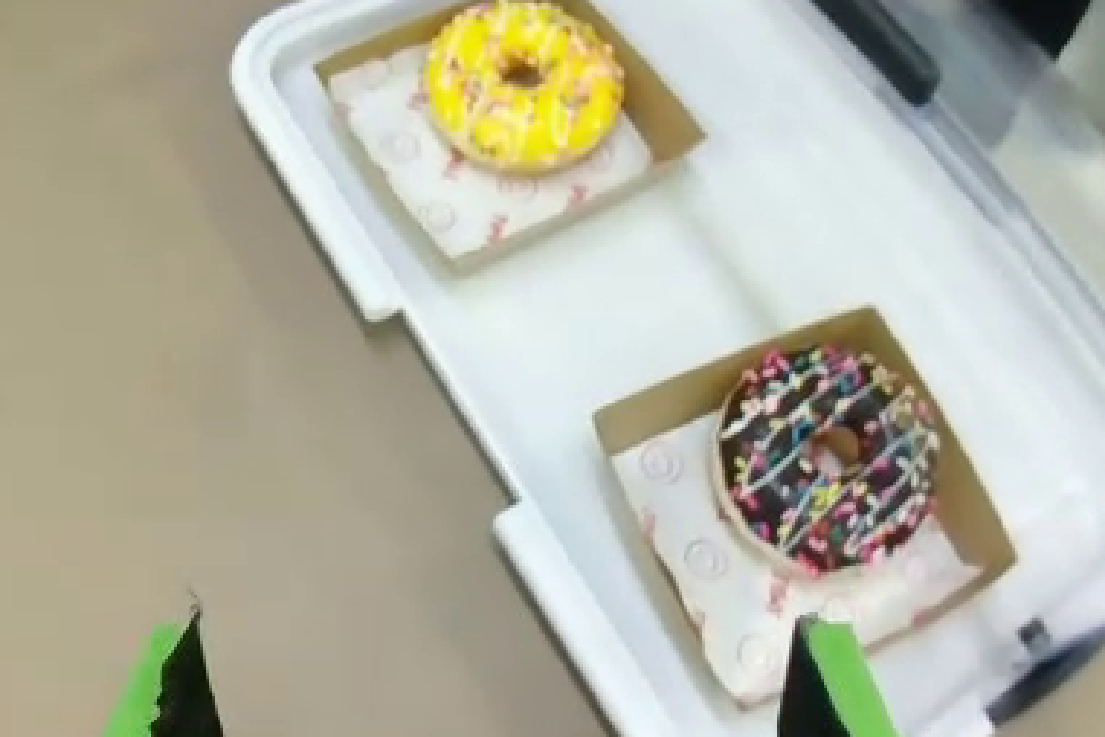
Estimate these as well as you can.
Q1. Up or down in the image: which way must the yellow donut at (x=523, y=85) move to reach the sprinkled donut at (x=807, y=407)?
A) down
B) up
A1. A) down

Q2. For horizontal centring in the photo, must the sprinkled donut at (x=807, y=407) travel left or right?
A) left
B) right
A2. A) left

Q3. Is the yellow donut at (x=523, y=85) more than 5 cm wide from edge to edge?
A) Yes
B) No
A3. A) Yes

Q4. Which direction, right or left, would a robot push the yellow donut at (x=523, y=85) to get it to the sprinkled donut at (x=807, y=407)?
A) right
B) left
A4. A) right

